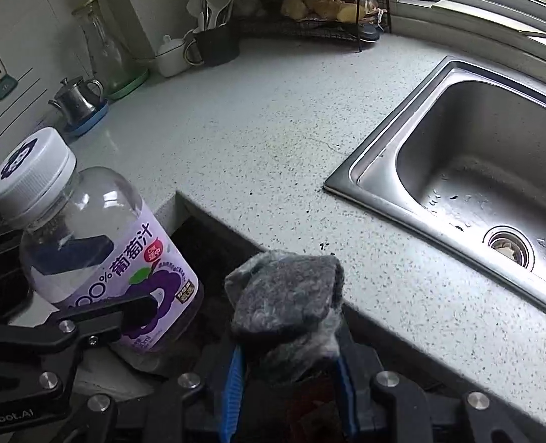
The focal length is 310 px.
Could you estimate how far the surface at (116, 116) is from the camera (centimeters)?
About 55.3cm.

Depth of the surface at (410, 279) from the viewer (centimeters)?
About 21.6cm.

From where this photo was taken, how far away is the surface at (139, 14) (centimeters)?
About 51.6cm.

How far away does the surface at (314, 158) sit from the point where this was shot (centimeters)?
About 32.2cm.

